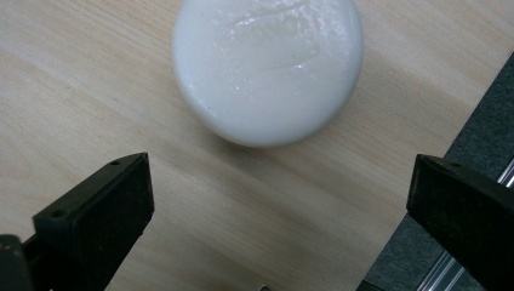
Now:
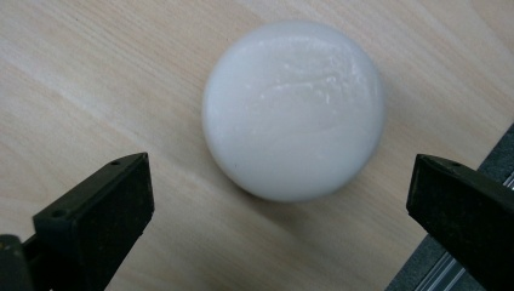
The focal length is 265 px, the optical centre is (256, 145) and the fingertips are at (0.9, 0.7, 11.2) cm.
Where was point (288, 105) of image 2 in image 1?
[258, 40]
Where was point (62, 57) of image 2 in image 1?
[33, 26]
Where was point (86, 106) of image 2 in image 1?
[62, 75]
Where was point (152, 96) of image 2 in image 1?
[128, 60]
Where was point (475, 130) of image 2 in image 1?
[468, 68]
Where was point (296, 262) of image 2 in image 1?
[295, 226]
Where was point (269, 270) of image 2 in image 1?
[275, 239]
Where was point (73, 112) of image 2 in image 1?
[50, 82]
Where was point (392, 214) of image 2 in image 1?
[378, 160]
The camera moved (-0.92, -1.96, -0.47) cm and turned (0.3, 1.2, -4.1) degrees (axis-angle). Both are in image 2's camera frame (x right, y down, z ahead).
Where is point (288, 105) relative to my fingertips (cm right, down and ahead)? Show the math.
Match in image 1: (258, 40)
Lens distortion: small
With the camera's turn undone = (258, 40) rotated by (-0.3, -1.2, 4.1) degrees = (260, 42)
Shift in y = 42 - 105 = -63 px
Pixels from centre = 42 - 145 = -103 px
Depth = (focal length * move down - pixels from centre * move ahead) / shift = (265 * (-1.96) - (-103) * (-0.47)) / (-63) = (-519.4 - 48.41) / (-63) = -567.81 / (-63) = 9.0 cm
Right of the camera = (x - centre x) * depth / focal length = (288 - 256) * 9.0 / 265 = 1.1 cm
Down from the camera = (y - centre y) * depth / focal length = (105 - 145) * 9.0 / 265 = -1.4 cm
Offset = (right, down, depth) - fingertips = (1.1, -1.4, 9.0) - (0.9, 0.7, 11.2) = (0.2, -2.1, -2.2) cm
Between the fingers? no
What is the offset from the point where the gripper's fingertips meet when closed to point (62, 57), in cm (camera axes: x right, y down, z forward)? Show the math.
Match in image 1: (33, 26)
Lens distortion: small
With the camera's turn undone = (33, 26) rotated by (-0.3, -1.2, 4.1) degrees = (33, 10)
Shift in y = 10 - 57 = -47 px
Pixels from centre = 10 - 145 = -135 px
Depth = (focal length * move down - pixels from centre * move ahead) / shift = (265 * (-1.96) - (-135) * (-0.47)) / (-47) = (-519.4 - 63.45) / (-47) = -582.85 / (-47) = 12.4 cm
Right of the camera = (x - centre x) * depth / focal length = (62 - 256) * 12.4 / 265 = -9.1 cm
Down from the camera = (y - centre y) * depth / focal length = (57 - 145) * 12.4 / 265 = -4.1 cm
Offset = (right, down, depth) - fingertips = (-9.1, -4.1, 12.4) - (0.9, 0.7, 11.2) = (-10.0, -4.8, 1.2) cm
Between the fingers? no
